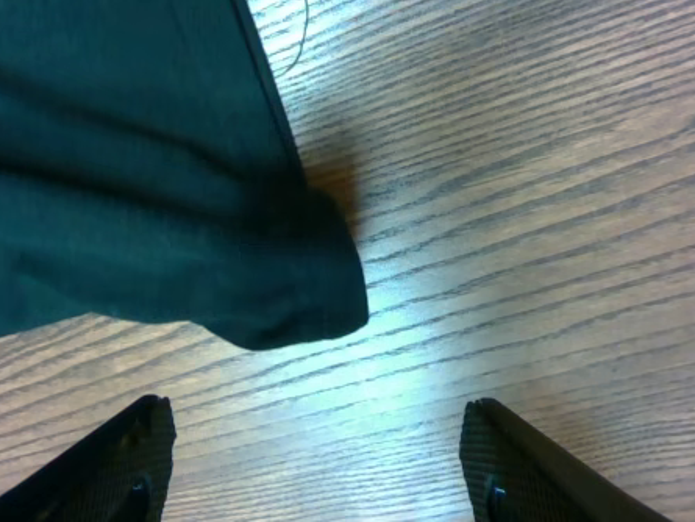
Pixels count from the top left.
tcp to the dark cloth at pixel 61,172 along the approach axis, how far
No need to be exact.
Approx. 0.09 meters.

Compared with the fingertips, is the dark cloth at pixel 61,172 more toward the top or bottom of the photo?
The dark cloth at pixel 61,172 is nearer the top of the photo than the fingertips.

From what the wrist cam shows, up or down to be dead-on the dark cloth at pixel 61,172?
Head up to aim at the dark cloth at pixel 61,172.

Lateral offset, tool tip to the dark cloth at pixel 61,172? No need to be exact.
Close to 0.09 meters left.

